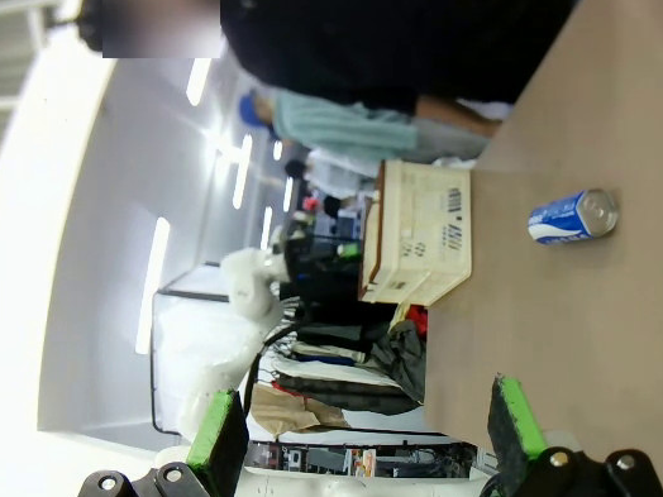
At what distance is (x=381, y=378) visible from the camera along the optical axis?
1.833 m

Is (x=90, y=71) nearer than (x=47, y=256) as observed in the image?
No

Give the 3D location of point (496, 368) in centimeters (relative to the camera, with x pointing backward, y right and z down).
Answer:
(-75.2, 28.2, 20.7)

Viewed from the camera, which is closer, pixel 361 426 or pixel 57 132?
pixel 361 426

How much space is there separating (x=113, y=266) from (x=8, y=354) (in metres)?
0.777

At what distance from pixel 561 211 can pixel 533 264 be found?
0.188 meters

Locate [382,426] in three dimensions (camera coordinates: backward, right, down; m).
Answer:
(-1.815, 0.206, 0.731)

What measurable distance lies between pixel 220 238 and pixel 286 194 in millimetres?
988

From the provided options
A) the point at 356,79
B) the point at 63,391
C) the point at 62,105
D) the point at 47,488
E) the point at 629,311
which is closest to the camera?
the point at 629,311

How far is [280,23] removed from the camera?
0.733 metres

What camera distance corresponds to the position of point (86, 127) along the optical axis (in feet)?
6.909

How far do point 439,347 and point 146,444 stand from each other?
5.930 ft

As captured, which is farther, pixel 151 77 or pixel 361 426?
pixel 151 77

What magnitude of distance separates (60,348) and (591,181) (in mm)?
2214

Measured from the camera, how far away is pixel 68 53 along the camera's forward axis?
2.213 metres

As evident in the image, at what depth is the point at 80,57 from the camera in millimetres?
2213

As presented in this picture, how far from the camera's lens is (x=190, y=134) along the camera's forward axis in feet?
10.603

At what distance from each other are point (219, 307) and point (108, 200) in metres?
0.854

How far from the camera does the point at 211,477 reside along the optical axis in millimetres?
110

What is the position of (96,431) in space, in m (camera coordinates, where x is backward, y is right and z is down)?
(-2.079, -1.217, 0.937)

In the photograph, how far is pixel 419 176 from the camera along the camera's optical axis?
990mm

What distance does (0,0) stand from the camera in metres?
2.306

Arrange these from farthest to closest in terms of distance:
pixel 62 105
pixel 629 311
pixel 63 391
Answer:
1. pixel 62 105
2. pixel 63 391
3. pixel 629 311
